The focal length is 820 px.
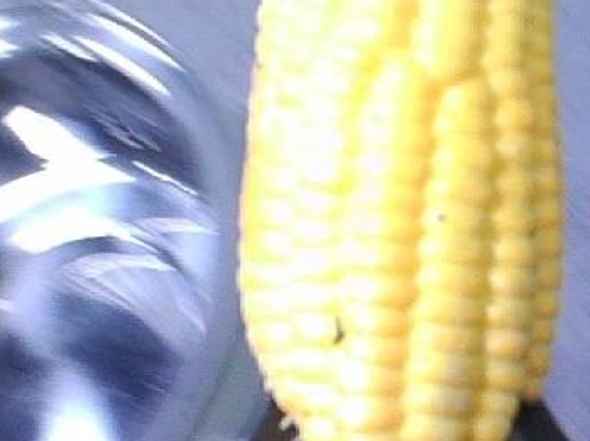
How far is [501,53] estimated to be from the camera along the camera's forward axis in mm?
102

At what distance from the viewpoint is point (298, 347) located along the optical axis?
9.8cm

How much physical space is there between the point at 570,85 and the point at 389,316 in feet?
1.145

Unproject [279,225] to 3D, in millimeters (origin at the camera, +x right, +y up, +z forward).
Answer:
(-2, -1, 102)

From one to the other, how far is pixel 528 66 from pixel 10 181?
1.095 ft

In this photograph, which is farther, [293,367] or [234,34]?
[234,34]

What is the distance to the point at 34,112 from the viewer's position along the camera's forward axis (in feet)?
1.224

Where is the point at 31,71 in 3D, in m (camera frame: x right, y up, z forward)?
(-0.107, 0.061, 0.353)

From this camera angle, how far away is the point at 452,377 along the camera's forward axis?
0.092m

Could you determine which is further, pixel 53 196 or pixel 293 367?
pixel 53 196

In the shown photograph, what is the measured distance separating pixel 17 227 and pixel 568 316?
0.831 ft

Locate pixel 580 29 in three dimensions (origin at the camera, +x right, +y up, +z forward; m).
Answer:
(0.149, 0.100, 0.422)

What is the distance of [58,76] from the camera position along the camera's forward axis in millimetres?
347

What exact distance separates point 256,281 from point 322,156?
0.059 ft

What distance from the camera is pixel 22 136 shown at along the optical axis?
38.5 cm

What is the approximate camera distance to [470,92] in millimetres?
100

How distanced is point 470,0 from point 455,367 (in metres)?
0.046

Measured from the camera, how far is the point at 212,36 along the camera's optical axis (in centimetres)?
49.6

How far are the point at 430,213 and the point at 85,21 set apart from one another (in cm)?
24.9

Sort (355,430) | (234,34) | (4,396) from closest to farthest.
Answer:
(355,430), (4,396), (234,34)

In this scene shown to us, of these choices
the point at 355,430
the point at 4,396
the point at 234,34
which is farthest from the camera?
the point at 234,34

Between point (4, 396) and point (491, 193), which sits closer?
point (491, 193)

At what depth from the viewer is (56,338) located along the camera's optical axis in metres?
0.374
